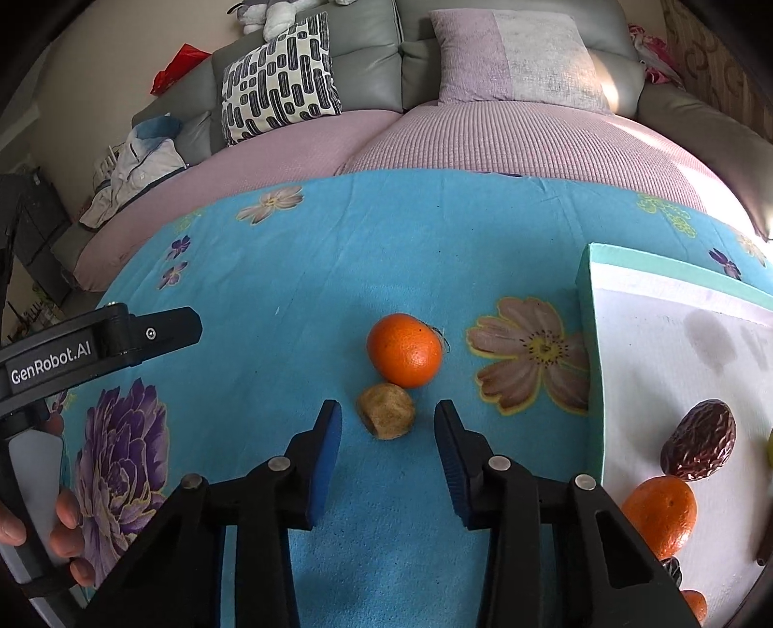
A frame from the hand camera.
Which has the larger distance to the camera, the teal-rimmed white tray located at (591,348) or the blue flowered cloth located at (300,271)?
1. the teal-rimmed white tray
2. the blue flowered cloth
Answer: 2. the blue flowered cloth
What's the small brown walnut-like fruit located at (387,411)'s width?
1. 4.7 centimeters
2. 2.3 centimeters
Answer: 2. 2.3 centimeters
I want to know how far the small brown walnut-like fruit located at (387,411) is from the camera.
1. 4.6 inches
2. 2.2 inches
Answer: 1. 4.6 inches
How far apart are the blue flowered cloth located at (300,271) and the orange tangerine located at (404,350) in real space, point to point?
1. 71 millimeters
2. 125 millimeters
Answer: 2. 125 millimeters
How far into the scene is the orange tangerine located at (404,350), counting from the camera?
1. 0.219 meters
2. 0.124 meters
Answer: 2. 0.124 meters
